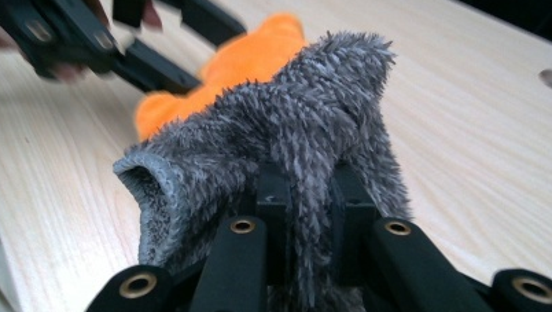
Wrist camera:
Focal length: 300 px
In terms of depth, which comes first from the camera: the spot at 77,286 or the grey furry cloth at 291,129? Answer in a sentence. The closer one is the grey furry cloth at 291,129.
Where along the depth axis is the spot at 460,129, counting from the camera? Answer in a sentence. The spot at 460,129 sits about 27.4 centimetres away.
What is the Euclidean distance between the grey furry cloth at 291,129 and the spot at 460,129? Tell me briefly. Estimated: 25.1 centimetres.
Distance of the spot at 338,51 from the lens? Tell me briefly. Roughly 9.0 centimetres.
Looking at this photo, what's the depth of the spot at 551,112? Tell me briefly. Roughly 30.1 centimetres from the viewpoint.
